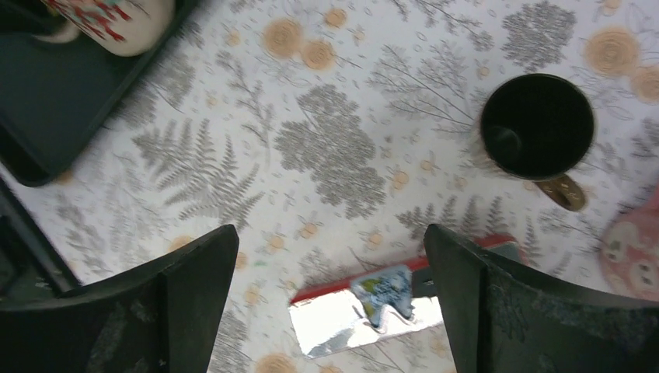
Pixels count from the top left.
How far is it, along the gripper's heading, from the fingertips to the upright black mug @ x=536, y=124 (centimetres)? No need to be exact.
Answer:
about 12 centimetres
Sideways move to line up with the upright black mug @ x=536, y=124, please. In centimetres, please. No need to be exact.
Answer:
right 15 centimetres
